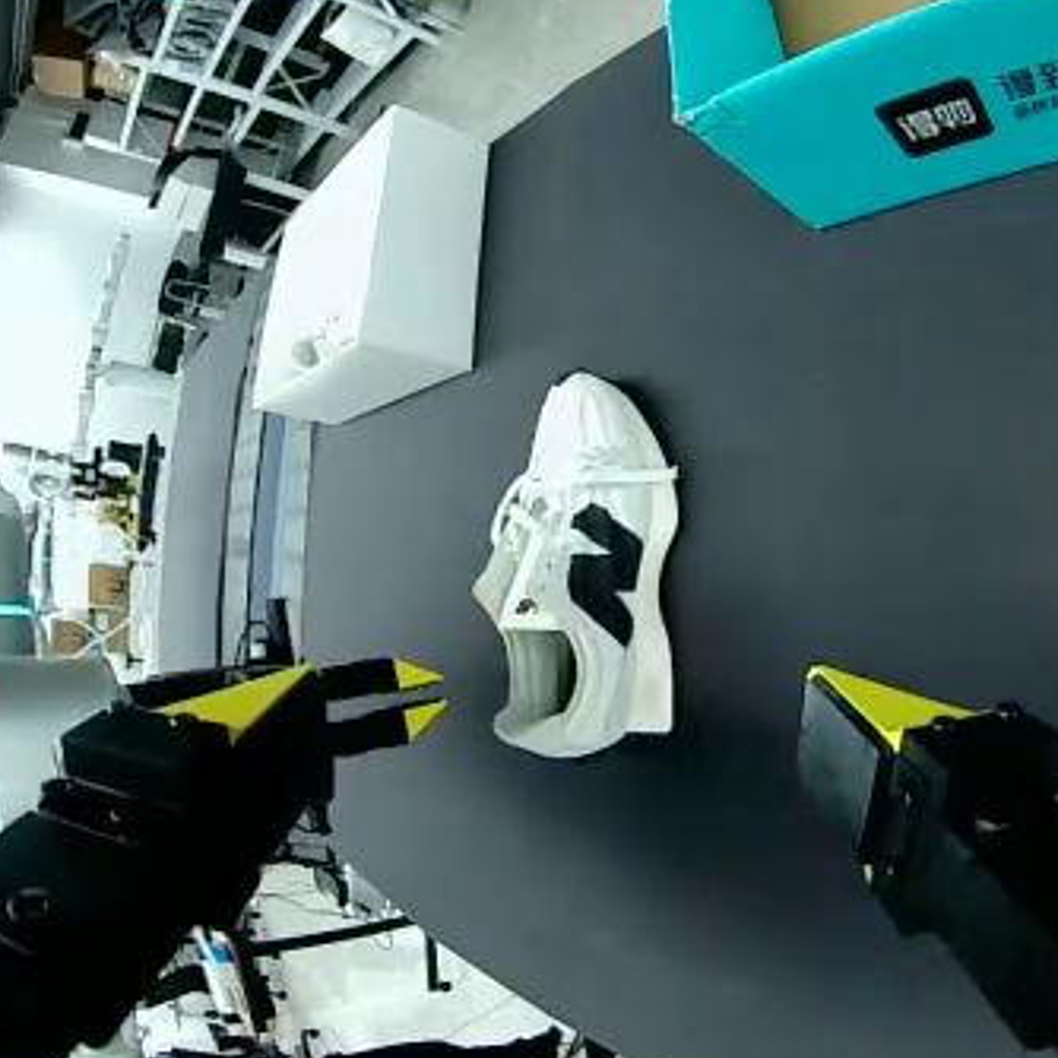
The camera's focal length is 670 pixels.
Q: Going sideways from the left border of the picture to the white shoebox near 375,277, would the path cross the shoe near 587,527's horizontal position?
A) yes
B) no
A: B
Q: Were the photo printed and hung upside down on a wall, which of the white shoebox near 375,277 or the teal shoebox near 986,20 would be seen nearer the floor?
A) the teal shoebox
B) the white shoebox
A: A
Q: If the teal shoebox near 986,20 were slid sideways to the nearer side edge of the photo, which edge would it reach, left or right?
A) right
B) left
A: A
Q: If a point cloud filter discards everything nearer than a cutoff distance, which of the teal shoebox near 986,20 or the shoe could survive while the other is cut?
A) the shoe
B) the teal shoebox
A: A
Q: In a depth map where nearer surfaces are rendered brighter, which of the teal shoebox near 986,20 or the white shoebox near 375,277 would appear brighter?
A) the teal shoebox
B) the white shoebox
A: A
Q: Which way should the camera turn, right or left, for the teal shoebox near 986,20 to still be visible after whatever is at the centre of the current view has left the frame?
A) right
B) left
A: A
